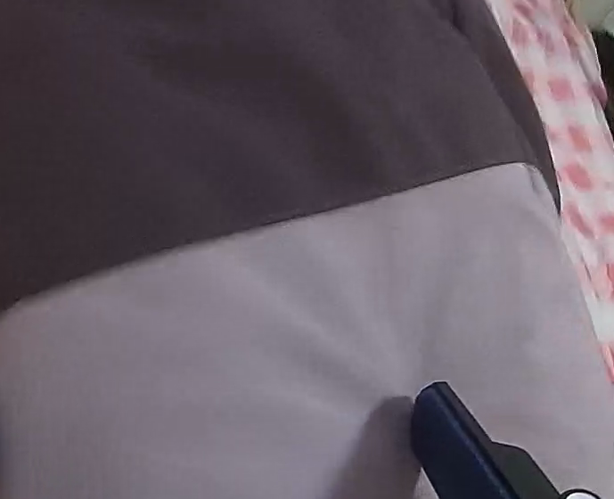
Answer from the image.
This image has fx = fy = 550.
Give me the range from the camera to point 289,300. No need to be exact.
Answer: 0.12 m
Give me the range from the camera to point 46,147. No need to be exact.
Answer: 0.12 m
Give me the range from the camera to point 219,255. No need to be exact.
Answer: 0.12 m
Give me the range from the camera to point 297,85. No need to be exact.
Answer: 0.15 m
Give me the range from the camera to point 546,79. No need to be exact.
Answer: 0.96 m
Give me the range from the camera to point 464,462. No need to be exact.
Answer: 0.10 m
